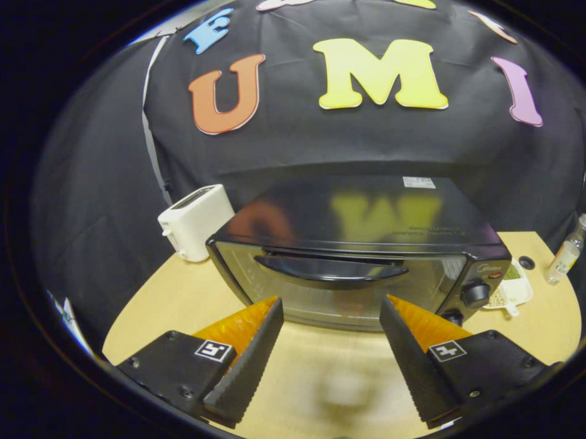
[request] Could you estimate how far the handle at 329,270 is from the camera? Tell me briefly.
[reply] Depth: 6.0 inches.
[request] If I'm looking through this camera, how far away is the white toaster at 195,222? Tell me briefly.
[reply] 18.9 inches, roughly.
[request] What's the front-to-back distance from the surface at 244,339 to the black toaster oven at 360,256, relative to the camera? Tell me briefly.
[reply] By about 2.6 inches.
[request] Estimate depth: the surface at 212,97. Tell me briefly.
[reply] Around 20.9 inches.
